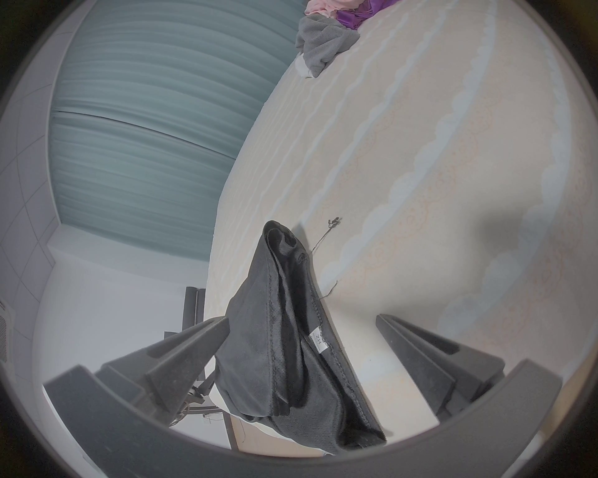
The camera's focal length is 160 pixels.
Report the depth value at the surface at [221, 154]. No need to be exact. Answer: around 134 centimetres
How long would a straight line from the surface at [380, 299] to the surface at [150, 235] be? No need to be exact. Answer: around 260 centimetres
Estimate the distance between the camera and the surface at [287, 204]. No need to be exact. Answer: around 22 centimetres
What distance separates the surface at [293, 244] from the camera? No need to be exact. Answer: around 16 centimetres
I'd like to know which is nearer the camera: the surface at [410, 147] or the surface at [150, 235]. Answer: the surface at [410, 147]
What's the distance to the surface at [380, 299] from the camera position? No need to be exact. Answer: around 9 centimetres
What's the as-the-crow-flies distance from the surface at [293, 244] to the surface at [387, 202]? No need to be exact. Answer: around 10 centimetres
